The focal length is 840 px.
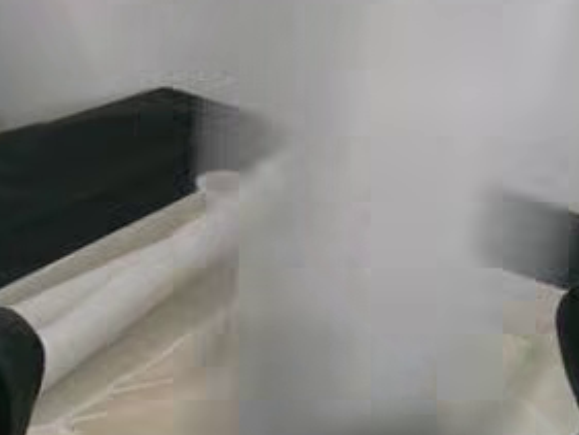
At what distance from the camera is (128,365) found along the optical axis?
1.474 ft

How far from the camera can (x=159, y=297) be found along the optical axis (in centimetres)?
50.7

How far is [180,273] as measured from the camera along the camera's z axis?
0.53m

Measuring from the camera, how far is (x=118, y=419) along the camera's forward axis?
41.5cm

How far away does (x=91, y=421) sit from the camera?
410 millimetres

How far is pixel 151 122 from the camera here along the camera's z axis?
85.6cm

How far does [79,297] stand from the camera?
0.52 meters

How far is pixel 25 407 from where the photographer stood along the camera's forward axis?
92 mm

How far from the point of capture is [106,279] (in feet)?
1.79
